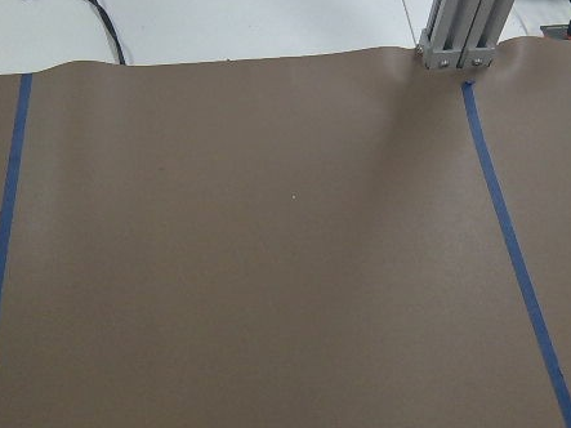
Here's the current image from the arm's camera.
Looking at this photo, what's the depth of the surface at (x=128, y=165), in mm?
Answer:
The surface at (x=128, y=165) sits about 509 mm away.
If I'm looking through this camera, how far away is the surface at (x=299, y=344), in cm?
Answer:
Looks like 43.5 cm.
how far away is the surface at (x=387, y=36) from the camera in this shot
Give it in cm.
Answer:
72.8 cm, roughly.
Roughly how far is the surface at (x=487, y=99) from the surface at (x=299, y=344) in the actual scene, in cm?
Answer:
Roughly 28.8 cm.
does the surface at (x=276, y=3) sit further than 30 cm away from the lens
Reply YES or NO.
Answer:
YES
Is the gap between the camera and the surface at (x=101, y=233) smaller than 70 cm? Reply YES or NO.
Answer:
YES
